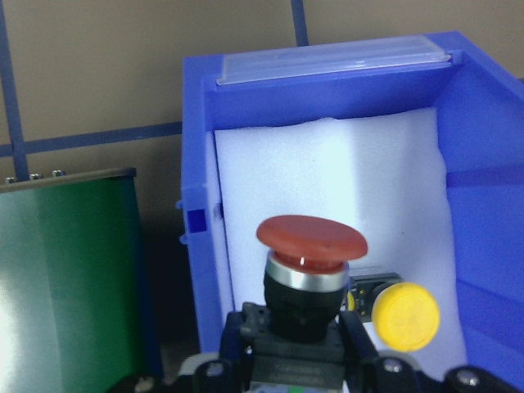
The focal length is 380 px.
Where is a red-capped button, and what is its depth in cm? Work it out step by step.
Pixel: (315, 245)
Edge pixels: (256, 234), (365, 254)
Size in pixels = √((365 - 256)² + (254 - 234)²) = 111 px
Actual size ≈ 4.1 cm
Distance = focal length × actual size / size in pixels = 380 × 4.1 / 111 = 14.0 cm
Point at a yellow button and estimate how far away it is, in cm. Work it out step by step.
Pixel: (404, 314)
Edge pixels: (372, 317), (439, 317)
Size in pixels = 439 - 372 = 67 px
Actual size ≈ 3.8 cm
Distance = focal length × actual size / size in pixels = 380 × 3.8 / 67 = 21.6 cm
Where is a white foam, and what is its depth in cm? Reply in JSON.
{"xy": [370, 173], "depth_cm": 28.9}
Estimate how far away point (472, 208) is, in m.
0.270
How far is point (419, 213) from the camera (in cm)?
29.2
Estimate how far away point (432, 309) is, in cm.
21.4
